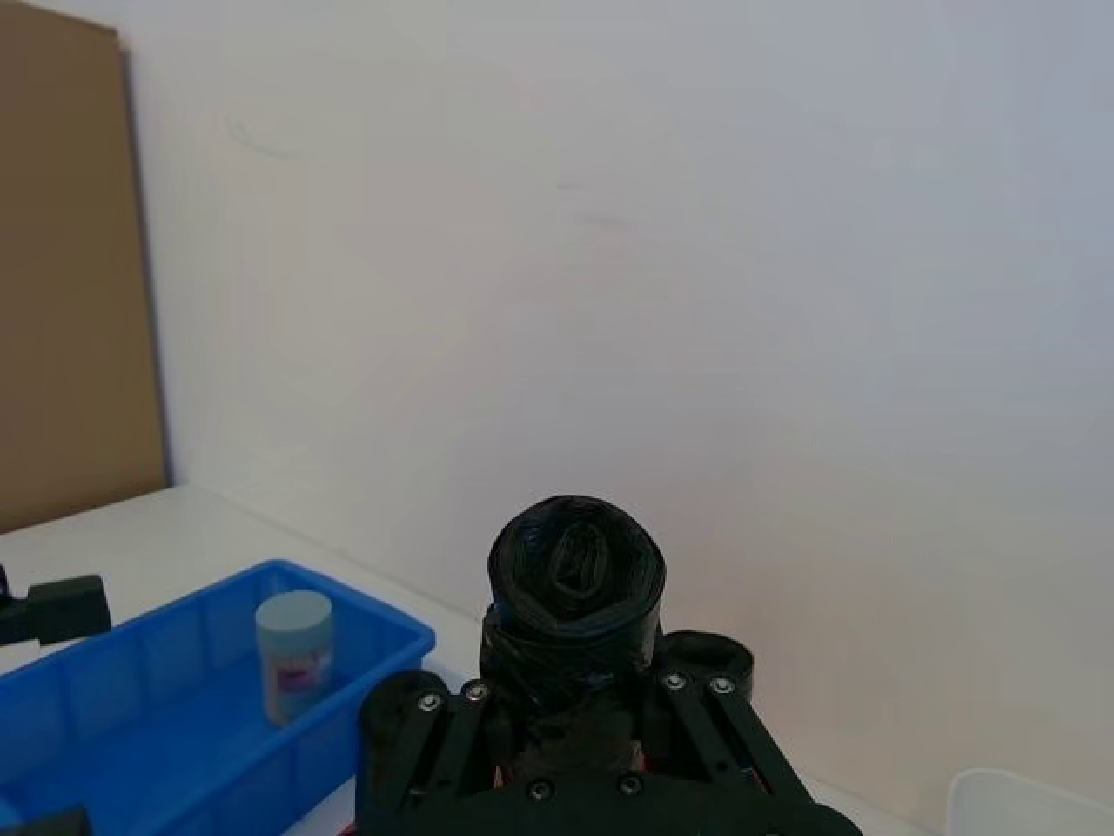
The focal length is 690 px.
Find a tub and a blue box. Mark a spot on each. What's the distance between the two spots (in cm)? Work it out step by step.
Tub: pixel (293, 653), depth: about 44.8 cm
Blue box: pixel (122, 706), depth: about 45.7 cm
Offset in the image plane: about 12.5 cm
Depth offset = 45.7 - 44.8 = 0.9 cm
Straight-line distance = sqrt(offset in the image plane^2 + depth offset^2) = sqrt(12.5^2 + 0.9^2) = 12.5 cm
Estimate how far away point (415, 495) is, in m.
0.622
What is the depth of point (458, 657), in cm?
56.9
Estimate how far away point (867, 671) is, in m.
0.428
